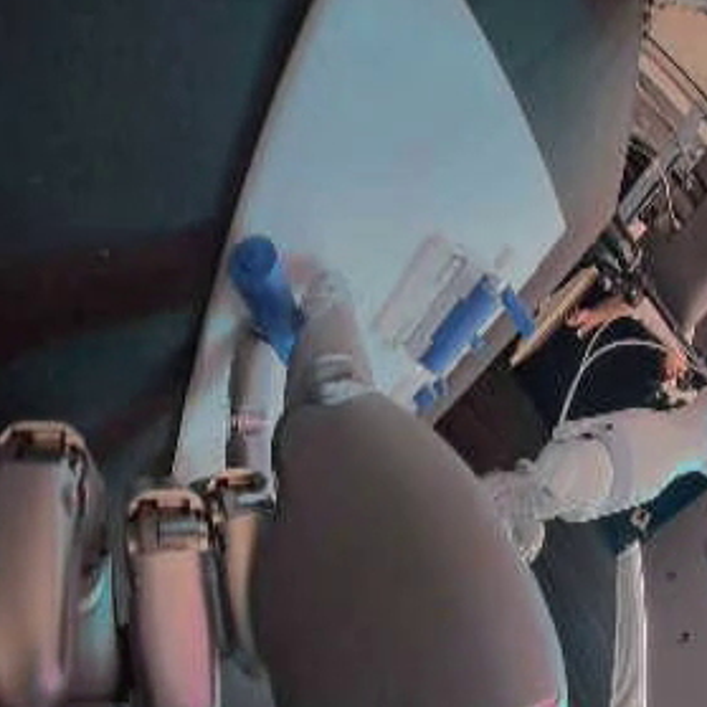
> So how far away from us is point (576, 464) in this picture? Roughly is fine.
It's about 38 cm away.
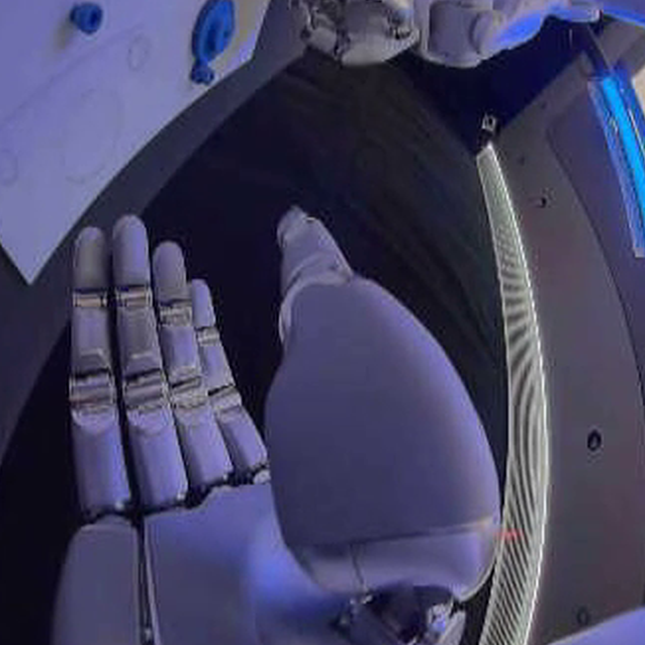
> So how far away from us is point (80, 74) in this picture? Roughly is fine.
It's about 9 cm away.
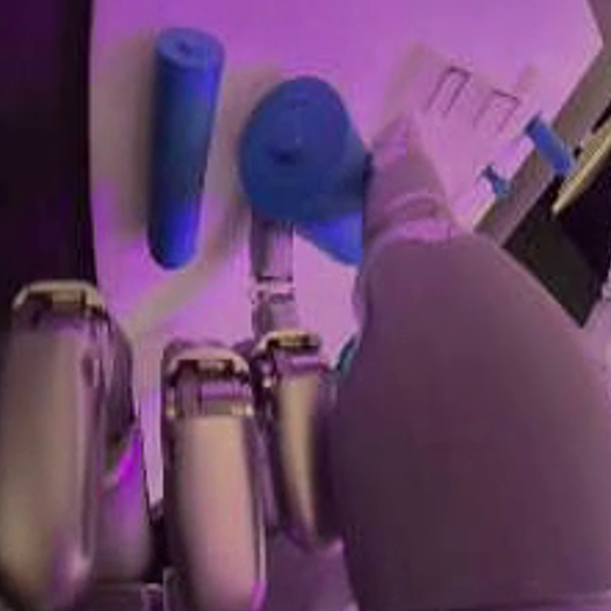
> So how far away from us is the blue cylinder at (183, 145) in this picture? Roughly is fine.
It's about 8 cm away.
